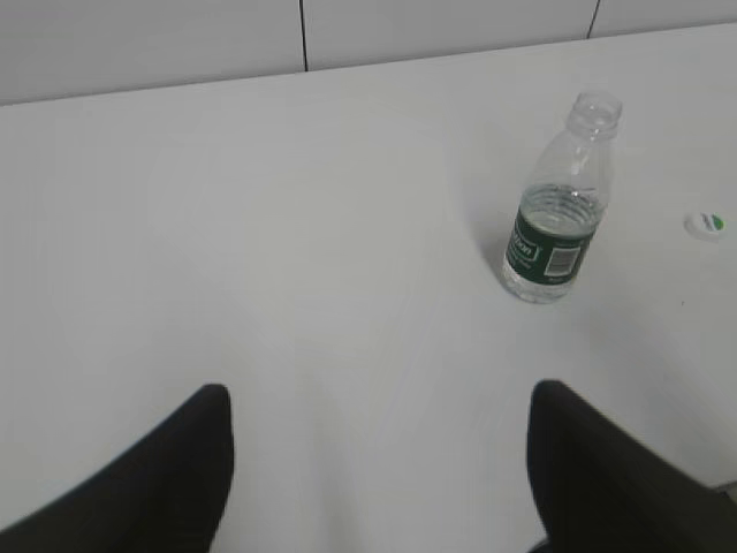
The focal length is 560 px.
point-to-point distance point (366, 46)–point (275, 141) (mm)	189
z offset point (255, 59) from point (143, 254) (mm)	183
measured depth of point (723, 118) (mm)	637
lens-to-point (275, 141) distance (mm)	618
